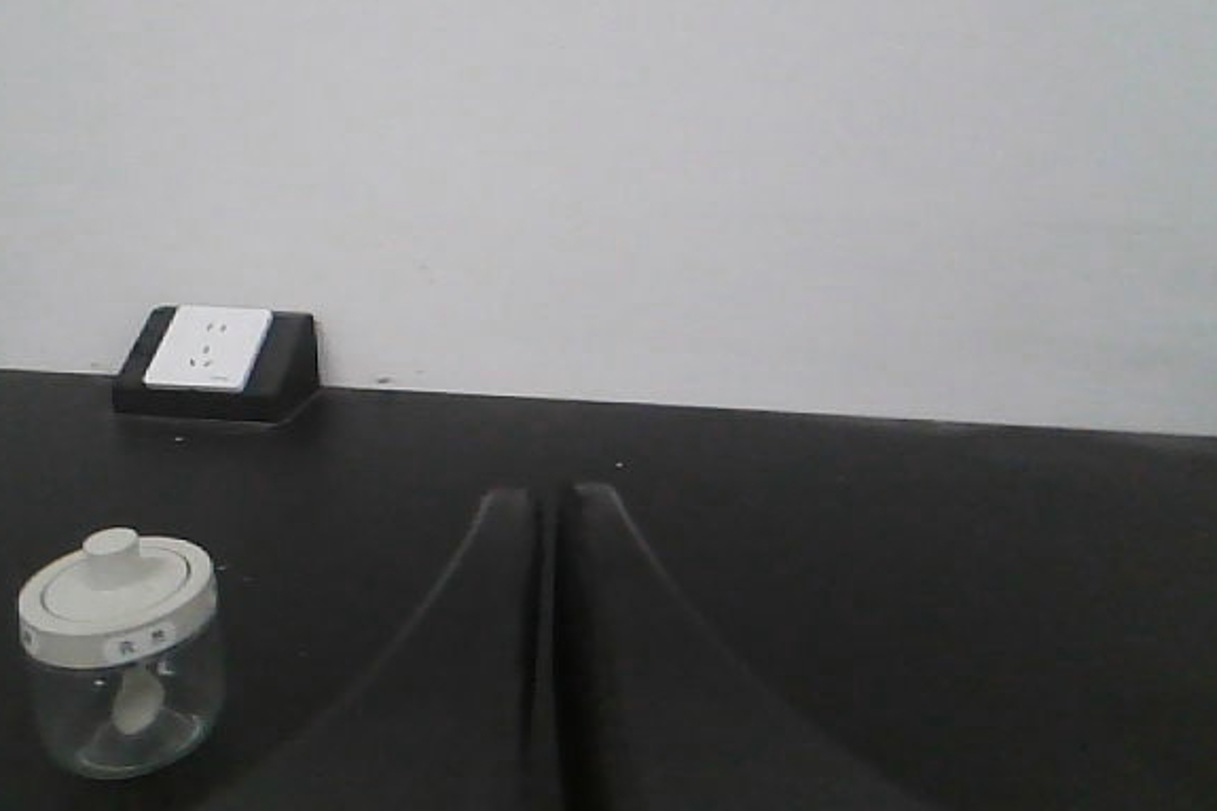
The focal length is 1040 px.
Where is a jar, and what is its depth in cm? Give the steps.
Position in the image: (121, 644)
Endpoints: (110, 530), (134, 775)
Span in the image = √((134 − 110)² + (775 − 530)²) = 246 px
Actual span ≈ 10.5 cm
Depth = focal length × actual span / span in the image = 1040 × 10.5 / 246 = 44.4 cm
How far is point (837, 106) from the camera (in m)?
0.80
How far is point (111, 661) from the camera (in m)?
0.43
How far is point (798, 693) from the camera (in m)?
0.52
